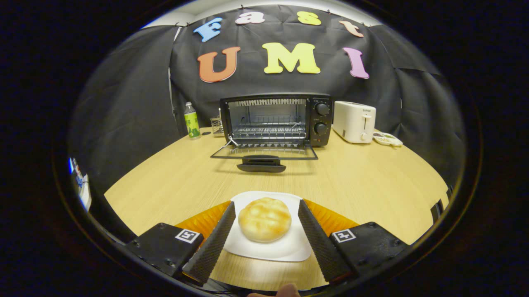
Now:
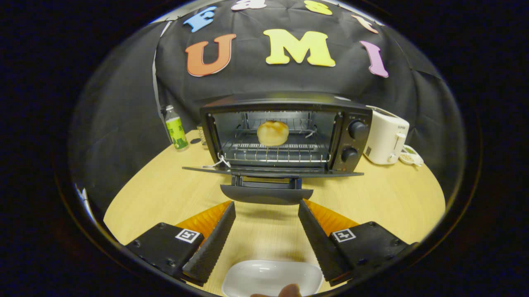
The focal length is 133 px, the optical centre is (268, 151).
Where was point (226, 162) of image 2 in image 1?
[234, 141]
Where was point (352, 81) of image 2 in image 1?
[335, 84]
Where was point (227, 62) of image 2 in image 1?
[233, 71]
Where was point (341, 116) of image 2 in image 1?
[309, 100]
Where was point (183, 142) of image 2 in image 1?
[197, 132]
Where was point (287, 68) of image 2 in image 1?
[280, 76]
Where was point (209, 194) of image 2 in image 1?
[219, 159]
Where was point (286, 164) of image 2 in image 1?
[275, 140]
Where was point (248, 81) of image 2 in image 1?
[250, 87]
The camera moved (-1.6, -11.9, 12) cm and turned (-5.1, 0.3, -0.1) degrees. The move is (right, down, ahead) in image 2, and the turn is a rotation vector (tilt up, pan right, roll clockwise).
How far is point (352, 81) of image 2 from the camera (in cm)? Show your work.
In image 1: (335, 84)
Lens distortion: too large to triangulate
Depth by eye ≈ 47.5 cm
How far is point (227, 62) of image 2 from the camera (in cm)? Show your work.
In image 1: (233, 71)
Lens distortion: too large to triangulate
Depth by eye ≈ 48.2 cm
